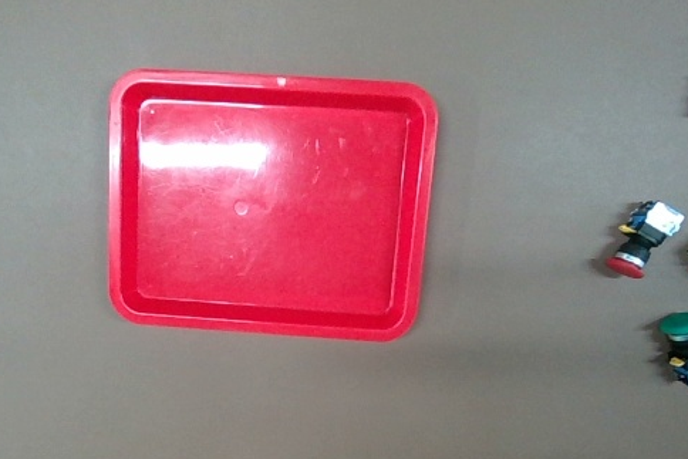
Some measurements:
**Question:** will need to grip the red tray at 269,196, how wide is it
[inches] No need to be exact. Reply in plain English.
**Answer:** For the red tray at 269,196, the width is 13 inches.

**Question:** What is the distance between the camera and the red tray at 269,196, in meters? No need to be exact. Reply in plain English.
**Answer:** The red tray at 269,196 has a depth from the camera of 0.60 meters.

